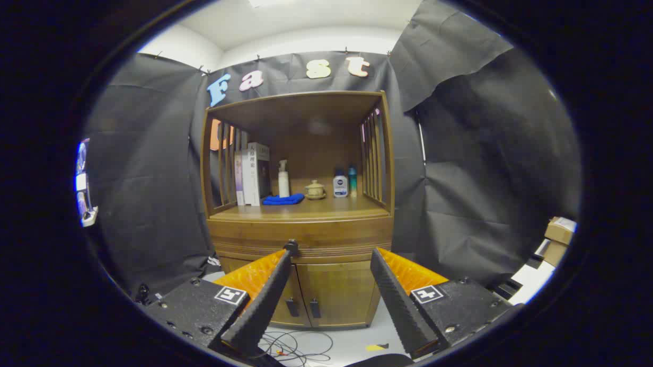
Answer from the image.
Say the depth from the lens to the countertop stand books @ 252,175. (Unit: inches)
25.3 in.
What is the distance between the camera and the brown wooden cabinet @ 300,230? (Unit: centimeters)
43.7 cm.
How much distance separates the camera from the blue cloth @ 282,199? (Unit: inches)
27.5 in.
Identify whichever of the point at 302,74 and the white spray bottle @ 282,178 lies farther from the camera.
The point at 302,74.
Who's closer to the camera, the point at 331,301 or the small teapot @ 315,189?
The point at 331,301.
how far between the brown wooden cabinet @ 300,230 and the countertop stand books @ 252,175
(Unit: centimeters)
35.9 cm.
